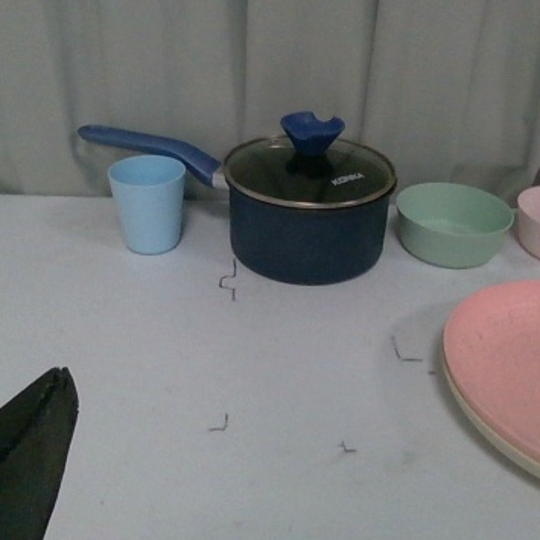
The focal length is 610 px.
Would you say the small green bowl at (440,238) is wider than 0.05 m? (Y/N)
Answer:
Y.
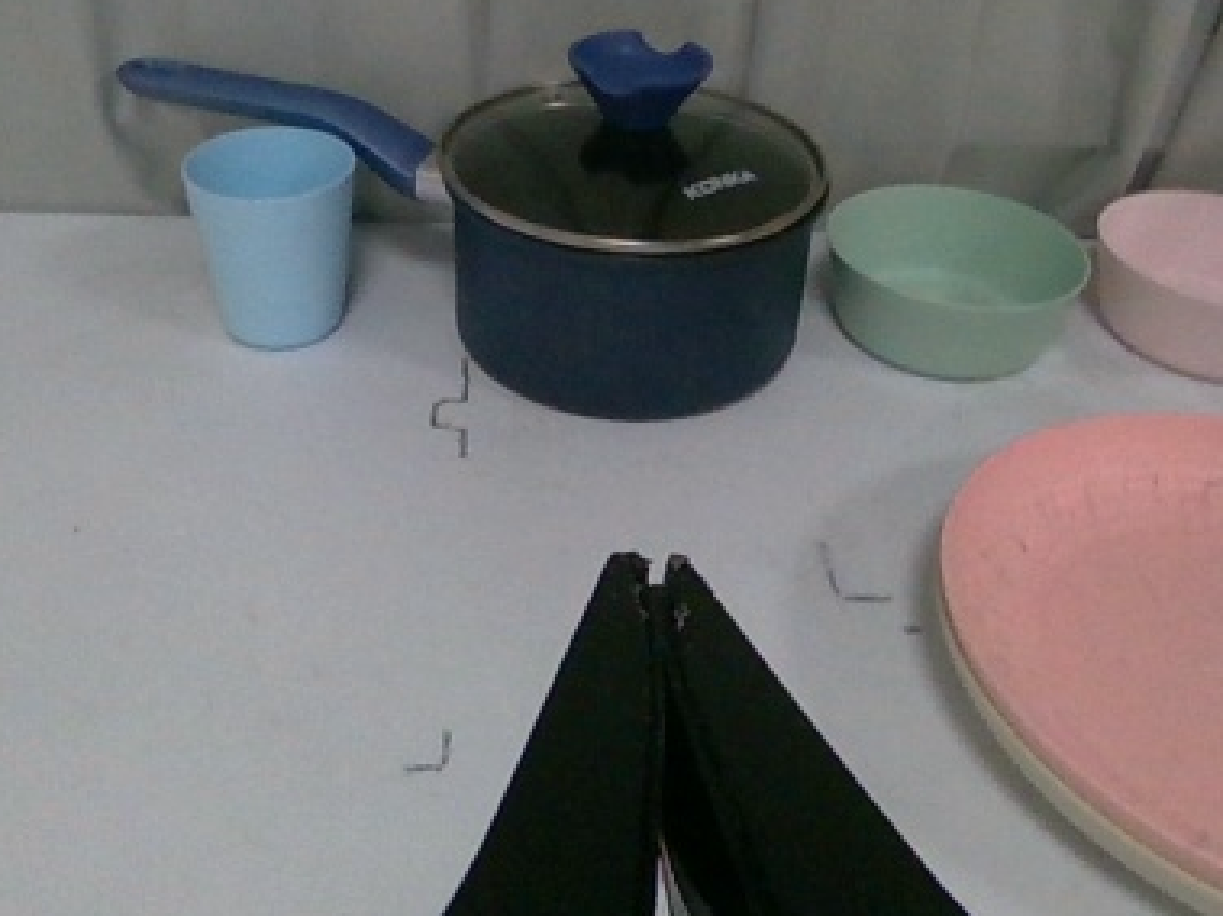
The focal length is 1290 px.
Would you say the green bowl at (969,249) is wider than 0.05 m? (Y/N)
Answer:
Y.
